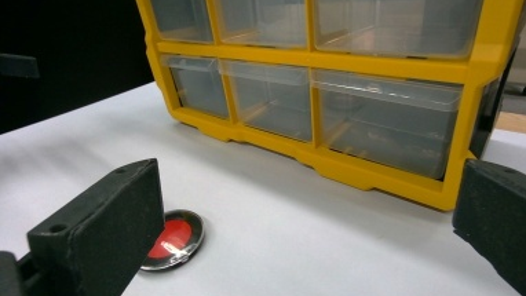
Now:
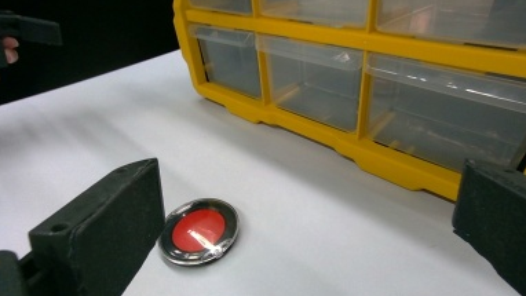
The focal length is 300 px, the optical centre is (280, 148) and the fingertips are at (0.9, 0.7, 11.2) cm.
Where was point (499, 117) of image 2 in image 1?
[423, 117]
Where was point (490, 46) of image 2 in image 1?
[407, 56]
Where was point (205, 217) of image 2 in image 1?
[173, 226]
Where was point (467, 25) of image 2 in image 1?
[394, 41]
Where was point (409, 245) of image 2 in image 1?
[359, 238]
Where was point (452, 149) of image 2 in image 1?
[399, 150]
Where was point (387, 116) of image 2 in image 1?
[343, 126]
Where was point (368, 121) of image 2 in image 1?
[322, 131]
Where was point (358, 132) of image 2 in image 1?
[314, 141]
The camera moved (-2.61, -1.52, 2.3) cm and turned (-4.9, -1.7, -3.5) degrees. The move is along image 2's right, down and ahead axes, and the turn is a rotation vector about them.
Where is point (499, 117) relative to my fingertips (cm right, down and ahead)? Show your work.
Same point in image 1: (423, 117)
Lens distortion: small
Without the rotation = (423, 117) rotated by (4.9, 1.7, 3.5) degrees = (438, 99)
Parallax in x = 438 - 499 = -61 px
Pixels from centre = 438 - 280 = 158 px
Depth = (focal length * move right - pixels from centre * move ahead) / parallax = (300 * (-2.61) - 158 * 2.3) / (-61) = (-783 - 363.4) / (-61) = -1146.4 / (-61) = 18.8 cm
Right of the camera = (x - centre x) * depth / focal length = (499 - 280) * 18.8 / 300 = 13.7 cm
Down from the camera = (y - centre y) * depth / focal length = (117 - 148) * 18.8 / 300 = -1.9 cm
From the fingertips = (right, down, depth) - fingertips = (13.7, -1.9, 18.8) - (0.9, 0.7, 11.2) = (12.8, -2.6, 7.6) cm
Would closing now pinch that exact spot? no
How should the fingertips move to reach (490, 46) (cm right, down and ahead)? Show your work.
Same point in image 1: (407, 56)
Lens distortion: small
Without the rotation = (407, 56) rotated by (4.9, 1.7, 3.5) degrees = (428, 34)
Parallax in x = 428 - 490 = -62 px
Pixels from centre = 428 - 280 = 148 px
Depth = (focal length * move right - pixels from centre * move ahead) / parallax = (300 * (-2.61) - 148 * 2.3) / (-62) = (-783 - 340.4) / (-62) = -1123.4 / (-62) = 18.1 cm
Right of the camera = (x - centre x) * depth / focal length = (490 - 280) * 18.1 / 300 = 12.7 cm
Down from the camera = (y - centre y) * depth / focal length = (46 - 148) * 18.1 / 300 = -6.2 cm
From the fingertips = (right, down, depth) - fingertips = (12.7, -6.2, 18.1) - (0.9, 0.7, 11.2) = (11.8, -6.9, 6.9) cm
Would closing now pinch that exact spot? no
